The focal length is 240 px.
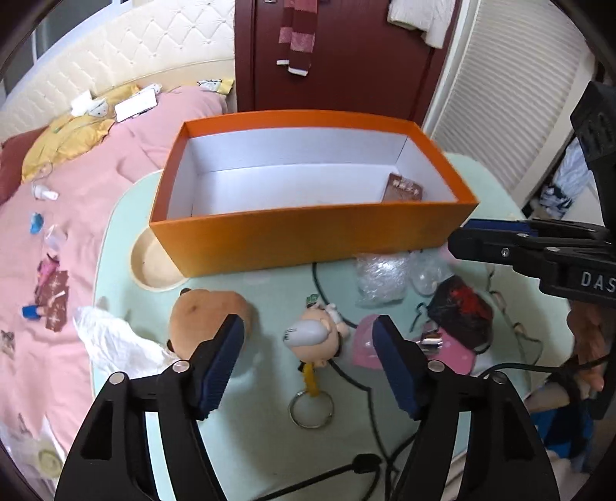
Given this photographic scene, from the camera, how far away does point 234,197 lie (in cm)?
20.9

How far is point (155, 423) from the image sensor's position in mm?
107

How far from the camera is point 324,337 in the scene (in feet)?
0.412

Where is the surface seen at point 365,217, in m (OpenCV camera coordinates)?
(0.037, -0.025, 0.142)

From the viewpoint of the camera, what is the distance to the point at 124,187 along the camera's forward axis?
33.5cm

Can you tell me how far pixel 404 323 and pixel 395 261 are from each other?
0.051 metres

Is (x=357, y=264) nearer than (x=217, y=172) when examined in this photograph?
Yes

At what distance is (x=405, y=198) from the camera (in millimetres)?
208

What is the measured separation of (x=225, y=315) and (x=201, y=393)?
6.6cm

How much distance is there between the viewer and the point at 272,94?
741 millimetres

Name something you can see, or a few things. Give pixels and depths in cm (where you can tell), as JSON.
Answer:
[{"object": "orange box", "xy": [308, 236], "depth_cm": 14.8}, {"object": "pink bed", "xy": [69, 216]}, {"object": "brown plush toy", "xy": [210, 314], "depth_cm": 12.4}, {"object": "white crumpled tissue", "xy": [115, 343], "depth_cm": 10.8}, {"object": "small figurine keychain", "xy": [317, 338], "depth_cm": 12.4}, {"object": "dark red door", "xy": [338, 54]}]

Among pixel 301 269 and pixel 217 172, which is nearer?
pixel 301 269

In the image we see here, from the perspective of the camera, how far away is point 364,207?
133 mm

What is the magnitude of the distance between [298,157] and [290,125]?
0.041 m

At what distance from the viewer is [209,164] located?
0.689 ft

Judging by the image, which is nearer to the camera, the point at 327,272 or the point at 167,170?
the point at 167,170

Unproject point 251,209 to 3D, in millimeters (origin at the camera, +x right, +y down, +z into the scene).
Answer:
(-49, -43, 204)
